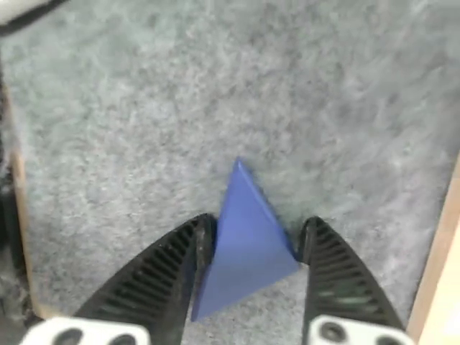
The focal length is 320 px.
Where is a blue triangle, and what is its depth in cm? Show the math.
Position in the image: (248, 244)
Opposite edges: (216, 240), (298, 263)
Apparent span = √((298 - 216)² + (263 - 240)²) = 85 px
Physical span ≈ 3.0 cm
Depth = focal length × physical span / apparent span = 320 × 3.0 / 85 = 11.3 cm
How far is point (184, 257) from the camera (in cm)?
10.0
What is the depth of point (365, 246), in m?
0.124
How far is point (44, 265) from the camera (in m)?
0.120
